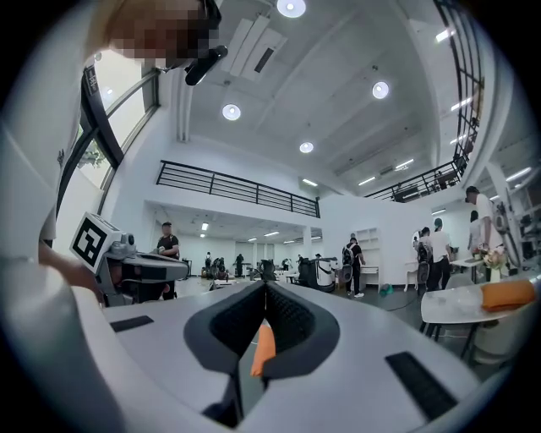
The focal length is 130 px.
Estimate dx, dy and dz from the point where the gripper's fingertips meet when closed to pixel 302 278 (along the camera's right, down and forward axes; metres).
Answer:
(0.912, 1.559, 3.049)

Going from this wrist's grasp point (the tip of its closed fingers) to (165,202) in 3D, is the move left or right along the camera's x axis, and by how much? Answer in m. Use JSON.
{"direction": "left", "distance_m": 2.597}

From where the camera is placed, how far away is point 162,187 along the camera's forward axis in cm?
273.5

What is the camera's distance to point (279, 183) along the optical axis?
16.753ft

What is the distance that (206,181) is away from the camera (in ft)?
11.661

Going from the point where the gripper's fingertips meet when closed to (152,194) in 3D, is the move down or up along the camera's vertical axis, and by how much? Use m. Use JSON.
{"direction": "up", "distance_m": 0.672}

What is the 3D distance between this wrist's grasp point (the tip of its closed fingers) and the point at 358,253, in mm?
3903

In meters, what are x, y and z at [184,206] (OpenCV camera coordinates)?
(-2.172, -0.299, 2.970)

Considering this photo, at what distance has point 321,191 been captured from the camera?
26.583 feet

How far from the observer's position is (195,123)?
11.592ft

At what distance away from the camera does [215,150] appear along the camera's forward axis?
13.147 ft

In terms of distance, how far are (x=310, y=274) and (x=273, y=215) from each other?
2.300 meters

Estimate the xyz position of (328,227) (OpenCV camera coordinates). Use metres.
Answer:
(2.498, 0.367, 4.997)

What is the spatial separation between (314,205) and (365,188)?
194.41 inches

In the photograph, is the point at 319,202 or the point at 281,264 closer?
the point at 319,202

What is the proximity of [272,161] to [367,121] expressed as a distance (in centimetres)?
442.2

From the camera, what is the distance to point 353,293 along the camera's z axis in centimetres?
282.9

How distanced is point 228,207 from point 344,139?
19.365ft

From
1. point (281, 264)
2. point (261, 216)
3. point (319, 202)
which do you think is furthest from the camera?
point (281, 264)

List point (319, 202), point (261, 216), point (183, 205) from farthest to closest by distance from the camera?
point (319, 202)
point (261, 216)
point (183, 205)

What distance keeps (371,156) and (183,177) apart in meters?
8.518

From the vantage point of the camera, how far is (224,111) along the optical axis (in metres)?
2.898

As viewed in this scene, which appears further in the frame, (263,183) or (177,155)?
(263,183)

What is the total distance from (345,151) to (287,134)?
3208 mm

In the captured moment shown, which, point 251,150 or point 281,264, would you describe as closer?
point 251,150

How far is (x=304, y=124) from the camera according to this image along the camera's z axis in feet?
14.315

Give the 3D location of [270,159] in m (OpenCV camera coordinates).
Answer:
(0.074, -2.379, 4.878)
